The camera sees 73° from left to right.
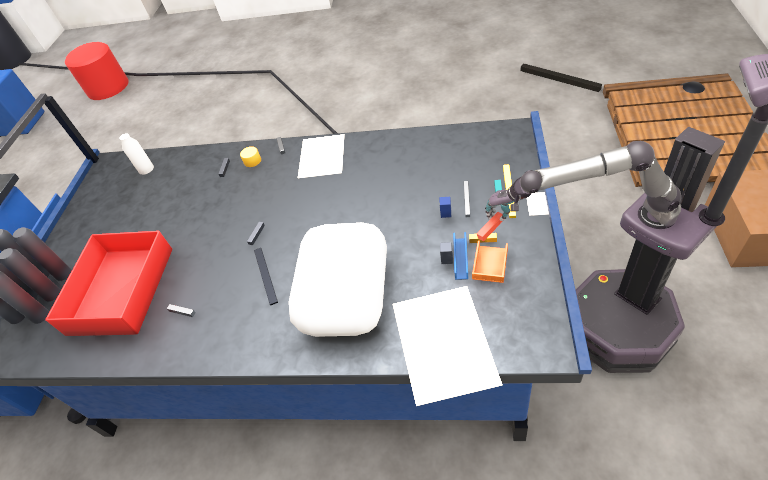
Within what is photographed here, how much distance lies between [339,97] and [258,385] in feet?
10.046

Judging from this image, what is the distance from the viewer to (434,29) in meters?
5.177

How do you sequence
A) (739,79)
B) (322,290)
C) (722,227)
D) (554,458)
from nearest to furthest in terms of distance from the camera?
(322,290), (554,458), (722,227), (739,79)

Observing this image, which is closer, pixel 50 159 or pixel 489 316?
pixel 489 316

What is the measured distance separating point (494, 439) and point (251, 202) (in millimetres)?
1719

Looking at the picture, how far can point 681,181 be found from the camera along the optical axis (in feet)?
6.557

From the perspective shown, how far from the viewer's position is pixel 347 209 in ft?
8.367

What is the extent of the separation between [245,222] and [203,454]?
1.268 metres

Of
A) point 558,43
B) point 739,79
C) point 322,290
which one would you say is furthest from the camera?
point 558,43

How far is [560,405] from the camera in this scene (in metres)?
2.642

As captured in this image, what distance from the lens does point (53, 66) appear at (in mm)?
5840

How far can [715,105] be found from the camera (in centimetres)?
373.0

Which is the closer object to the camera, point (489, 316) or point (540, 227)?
point (489, 316)

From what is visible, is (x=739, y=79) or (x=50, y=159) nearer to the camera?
(x=739, y=79)

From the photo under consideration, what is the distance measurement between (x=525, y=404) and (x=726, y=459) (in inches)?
39.03

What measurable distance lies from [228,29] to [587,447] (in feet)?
17.990

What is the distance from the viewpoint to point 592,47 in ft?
15.024

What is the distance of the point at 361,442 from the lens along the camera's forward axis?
2674 millimetres

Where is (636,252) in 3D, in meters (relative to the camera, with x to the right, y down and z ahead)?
(1.176, 0.058, 2.416)

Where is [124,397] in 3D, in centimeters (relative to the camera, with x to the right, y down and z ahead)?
(-125.6, 76.2, 250.9)

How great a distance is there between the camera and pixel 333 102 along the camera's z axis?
463.7cm

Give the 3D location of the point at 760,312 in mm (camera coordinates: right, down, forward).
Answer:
(2031, 391, 2798)

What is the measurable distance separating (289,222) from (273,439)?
46.04 inches
